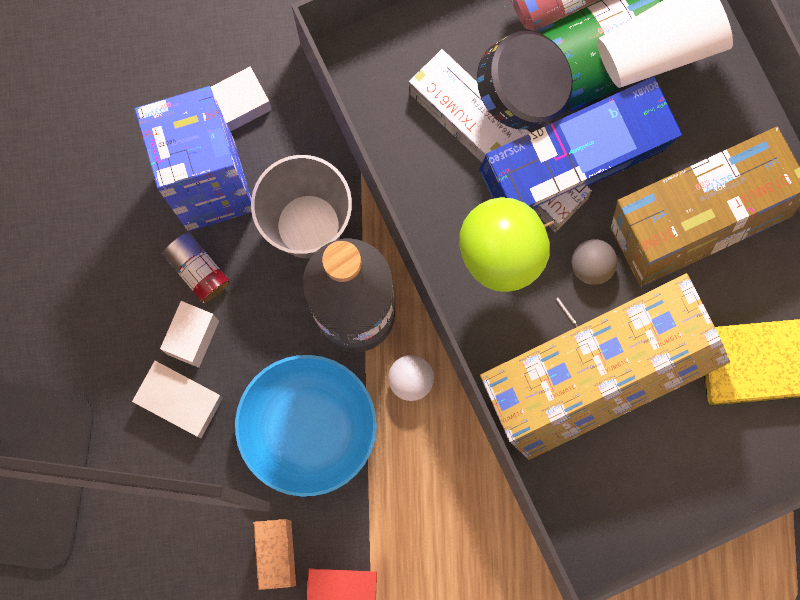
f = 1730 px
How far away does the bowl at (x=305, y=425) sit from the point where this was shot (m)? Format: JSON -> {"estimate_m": 1.63}
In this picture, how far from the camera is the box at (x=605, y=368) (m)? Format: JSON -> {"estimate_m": 1.53}
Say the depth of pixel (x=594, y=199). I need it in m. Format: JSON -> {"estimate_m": 1.66}
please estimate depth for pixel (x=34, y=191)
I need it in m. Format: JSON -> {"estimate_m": 1.67}
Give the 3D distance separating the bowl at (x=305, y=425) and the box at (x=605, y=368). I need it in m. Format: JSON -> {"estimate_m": 0.29}
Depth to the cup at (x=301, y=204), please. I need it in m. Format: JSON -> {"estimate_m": 1.66}
